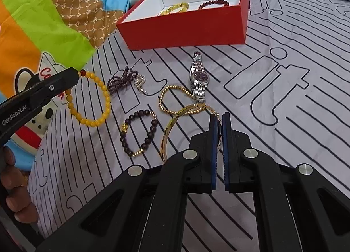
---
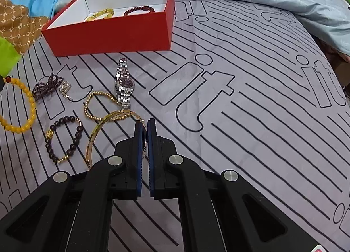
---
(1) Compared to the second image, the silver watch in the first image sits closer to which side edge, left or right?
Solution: Right
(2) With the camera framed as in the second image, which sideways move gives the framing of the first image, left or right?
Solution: Left
